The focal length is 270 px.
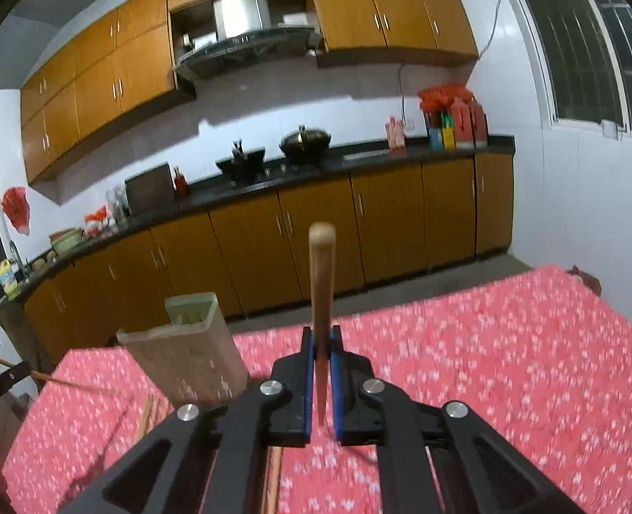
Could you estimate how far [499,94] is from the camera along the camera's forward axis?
1.257m

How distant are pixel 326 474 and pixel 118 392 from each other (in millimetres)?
385

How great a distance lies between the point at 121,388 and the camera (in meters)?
0.344

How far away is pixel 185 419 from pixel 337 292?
1567 millimetres

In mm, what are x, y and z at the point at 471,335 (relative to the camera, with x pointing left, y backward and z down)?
(-231, -341, 115)

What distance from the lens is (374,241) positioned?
1.496 metres

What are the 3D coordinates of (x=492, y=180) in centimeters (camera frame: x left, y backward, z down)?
(-111.9, -140.7, -50.3)

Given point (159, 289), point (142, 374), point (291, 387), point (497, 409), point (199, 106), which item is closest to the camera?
point (291, 387)

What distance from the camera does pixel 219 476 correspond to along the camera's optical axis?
1.69 inches

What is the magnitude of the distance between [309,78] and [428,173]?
105.8 cm

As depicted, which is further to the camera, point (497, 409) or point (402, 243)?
point (402, 243)

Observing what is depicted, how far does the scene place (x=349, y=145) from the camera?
5.879ft

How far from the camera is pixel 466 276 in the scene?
5.087 feet

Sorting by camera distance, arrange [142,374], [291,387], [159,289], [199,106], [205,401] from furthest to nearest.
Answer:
[199,106]
[159,289]
[142,374]
[205,401]
[291,387]

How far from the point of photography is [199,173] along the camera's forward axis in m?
1.754

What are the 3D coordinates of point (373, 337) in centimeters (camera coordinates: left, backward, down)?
(-8.8, -39.0, 12.2)

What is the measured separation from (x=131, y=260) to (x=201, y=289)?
492mm

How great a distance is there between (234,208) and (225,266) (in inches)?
13.32

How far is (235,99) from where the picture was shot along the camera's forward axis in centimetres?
159.7

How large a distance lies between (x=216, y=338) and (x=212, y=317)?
24 millimetres

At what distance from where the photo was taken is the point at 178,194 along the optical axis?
5.677 feet

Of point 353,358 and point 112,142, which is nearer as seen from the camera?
point 353,358

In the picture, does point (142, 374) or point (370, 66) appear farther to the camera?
point (370, 66)
